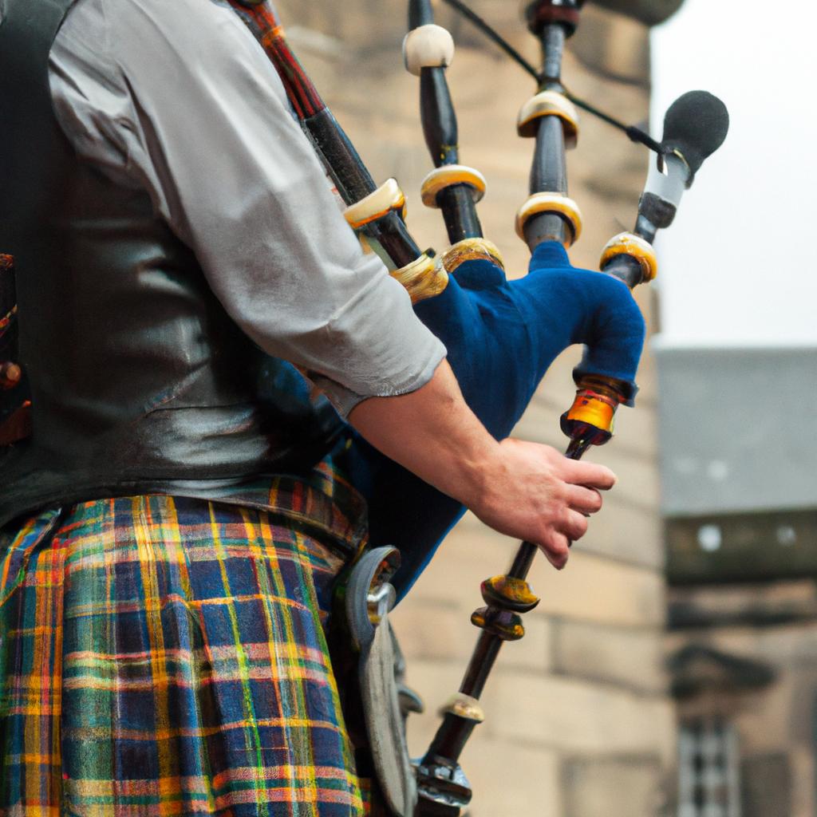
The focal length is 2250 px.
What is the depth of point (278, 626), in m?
1.919
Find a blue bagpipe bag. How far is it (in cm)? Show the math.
Pixel: (500, 374)
Opposite edges: (370, 538), (583, 271)
Size in pixels = √((583 - 370)² + (538 - 271)²) = 342 px
Physical size ≈ 31.7 cm
Depth = focal length · physical size / size in pixels = 2250 · 31.7 / 342 = 208.6 cm
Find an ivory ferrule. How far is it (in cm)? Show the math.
Pixel: (554, 207)
Opposite edges: (519, 207), (581, 218)
Size in pixels = √((581 - 519)² + (218 - 207)²) = 63 px
Physical size ≈ 6.3 cm
Depth = focal length · physical size / size in pixels = 2250 · 6.3 / 63 = 225.0 cm
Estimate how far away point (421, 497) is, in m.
2.127
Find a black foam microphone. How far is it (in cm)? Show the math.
Pixel: (695, 128)
Opposite edges: (687, 185), (705, 91)
Size in pixels = √((705 - 687)² + (185 - 91)²) = 96 px
Physical size ≈ 10.2 cm
Depth = focal length · physical size / size in pixels = 2250 · 10.2 / 96 = 239.1 cm
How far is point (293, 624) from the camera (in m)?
1.933
